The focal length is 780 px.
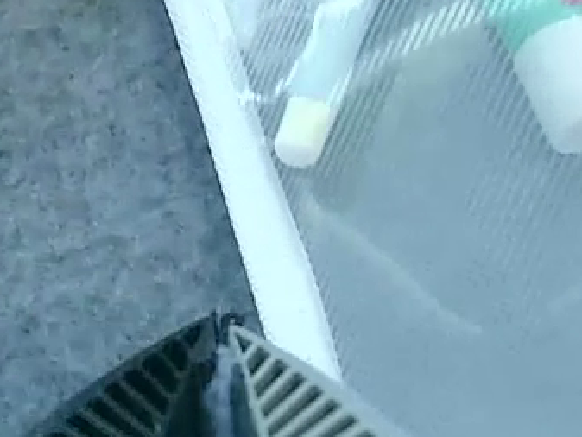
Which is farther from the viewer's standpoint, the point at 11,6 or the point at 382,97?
the point at 11,6

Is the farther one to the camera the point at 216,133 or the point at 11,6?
the point at 11,6

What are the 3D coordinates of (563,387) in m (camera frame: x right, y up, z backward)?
(0.056, -0.035, -0.165)

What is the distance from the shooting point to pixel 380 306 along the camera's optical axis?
0.183m

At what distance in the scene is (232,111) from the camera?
20.2cm

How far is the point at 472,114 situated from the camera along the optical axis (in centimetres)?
19.4

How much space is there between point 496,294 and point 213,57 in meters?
0.097

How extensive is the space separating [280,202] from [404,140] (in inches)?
1.38

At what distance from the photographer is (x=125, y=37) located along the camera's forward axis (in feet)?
0.783

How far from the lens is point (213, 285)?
0.199 m

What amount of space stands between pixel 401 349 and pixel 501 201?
0.136 ft

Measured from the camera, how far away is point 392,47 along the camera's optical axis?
208 mm

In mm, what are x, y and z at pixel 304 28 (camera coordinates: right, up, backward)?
(4, 53, -220)

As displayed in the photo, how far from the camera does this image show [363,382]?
0.585 ft

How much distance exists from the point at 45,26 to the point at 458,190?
14.7cm

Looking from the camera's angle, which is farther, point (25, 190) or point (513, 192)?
point (25, 190)

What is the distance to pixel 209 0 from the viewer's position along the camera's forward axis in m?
0.228

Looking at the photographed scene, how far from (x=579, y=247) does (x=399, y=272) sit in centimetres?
3.9

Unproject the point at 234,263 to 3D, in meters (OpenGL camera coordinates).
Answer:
(-0.015, -0.012, -0.200)

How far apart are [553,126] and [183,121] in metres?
0.098

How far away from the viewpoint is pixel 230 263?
20.0cm
